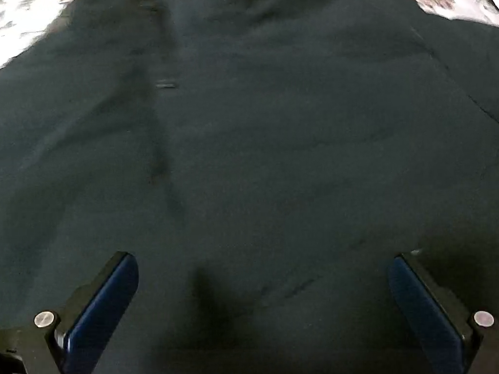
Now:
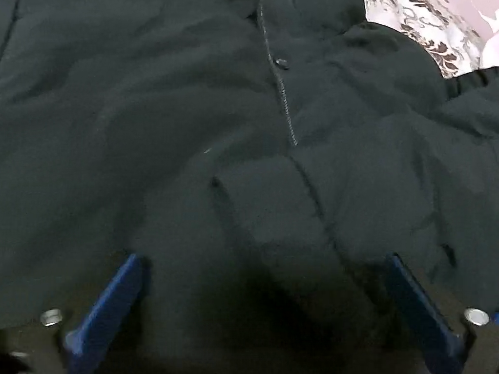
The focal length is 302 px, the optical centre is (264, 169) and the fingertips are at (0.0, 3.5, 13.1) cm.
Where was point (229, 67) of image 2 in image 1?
[112, 113]
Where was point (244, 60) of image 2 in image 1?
[128, 100]
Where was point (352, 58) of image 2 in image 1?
[259, 36]
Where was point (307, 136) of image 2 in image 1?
[190, 150]
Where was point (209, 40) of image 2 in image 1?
[97, 96]
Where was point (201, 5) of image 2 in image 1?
[91, 66]
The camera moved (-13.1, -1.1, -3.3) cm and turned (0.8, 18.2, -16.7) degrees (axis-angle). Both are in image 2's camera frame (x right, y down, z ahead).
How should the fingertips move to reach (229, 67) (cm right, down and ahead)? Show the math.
Same point in image 1: (112, 113)
Lens distortion: too large to triangulate
Depth by eye ≈ 18.1 cm
Right of the camera ≈ -2.2 cm
Down from the camera ≈ -6.4 cm
From the fingertips = (right, down, depth) - fingertips = (-2.2, -6.4, 18.1) - (0.0, 3.5, 13.1) = (-2.2, -9.9, 5.0) cm
Would closing now pinch that exact spot? no
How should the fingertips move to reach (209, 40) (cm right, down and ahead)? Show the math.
Same point in image 1: (97, 96)
Lens distortion: too large to triangulate
Depth by eye ≈ 18.0 cm
Right of the camera ≈ -3.5 cm
Down from the camera ≈ -8.3 cm
From the fingertips = (right, down, depth) - fingertips = (-3.5, -8.3, 18.0) - (0.0, 3.5, 13.1) = (-3.5, -11.8, 4.9) cm
Would closing now pinch that exact spot? no
